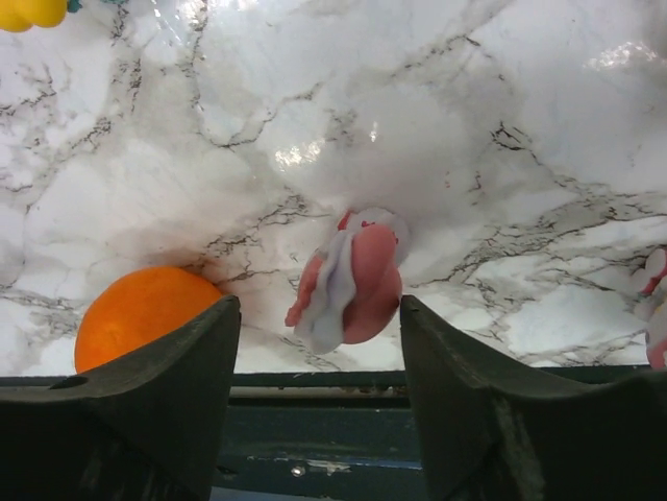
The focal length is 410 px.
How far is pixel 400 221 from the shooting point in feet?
0.576

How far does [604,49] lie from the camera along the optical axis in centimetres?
12.3

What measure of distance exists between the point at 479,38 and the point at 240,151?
4.02 inches

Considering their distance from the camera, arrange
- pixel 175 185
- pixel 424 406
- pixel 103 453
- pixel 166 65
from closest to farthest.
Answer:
pixel 103 453 → pixel 424 406 → pixel 166 65 → pixel 175 185

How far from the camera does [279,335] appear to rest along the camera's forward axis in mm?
242

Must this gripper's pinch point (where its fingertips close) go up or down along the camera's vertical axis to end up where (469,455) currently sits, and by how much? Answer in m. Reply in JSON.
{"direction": "down", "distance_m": 0.018}

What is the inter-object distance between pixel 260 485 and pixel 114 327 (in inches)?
10.50

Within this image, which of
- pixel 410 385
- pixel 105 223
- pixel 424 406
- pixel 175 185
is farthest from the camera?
pixel 105 223

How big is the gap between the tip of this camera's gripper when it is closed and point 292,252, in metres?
0.058

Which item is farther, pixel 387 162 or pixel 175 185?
pixel 175 185

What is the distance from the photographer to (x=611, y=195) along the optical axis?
148 mm

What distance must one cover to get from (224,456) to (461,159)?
32.4cm

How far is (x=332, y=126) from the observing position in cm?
15.9

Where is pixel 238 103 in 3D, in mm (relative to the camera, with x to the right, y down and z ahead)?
(-39, -59, 163)

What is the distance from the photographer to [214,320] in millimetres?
118

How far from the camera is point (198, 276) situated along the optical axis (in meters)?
0.211

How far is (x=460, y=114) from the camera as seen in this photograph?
0.474 ft

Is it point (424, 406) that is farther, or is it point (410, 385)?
point (410, 385)

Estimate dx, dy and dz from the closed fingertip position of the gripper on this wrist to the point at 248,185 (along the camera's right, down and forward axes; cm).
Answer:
(-3.4, -5.0, 3.6)

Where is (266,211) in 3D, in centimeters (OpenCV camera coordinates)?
(-3.3, -1.9, 19.1)

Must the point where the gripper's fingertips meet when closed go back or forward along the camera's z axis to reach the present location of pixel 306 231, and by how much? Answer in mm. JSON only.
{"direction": "forward", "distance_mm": 43}

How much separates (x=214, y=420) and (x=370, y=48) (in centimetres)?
12.9

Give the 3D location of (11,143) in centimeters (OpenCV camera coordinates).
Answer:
(-16.5, -5.5, 20.6)

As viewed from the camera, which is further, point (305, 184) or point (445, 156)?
point (305, 184)

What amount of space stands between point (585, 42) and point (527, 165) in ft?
0.137

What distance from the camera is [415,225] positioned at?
176mm

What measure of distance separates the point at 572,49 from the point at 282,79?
9.7cm
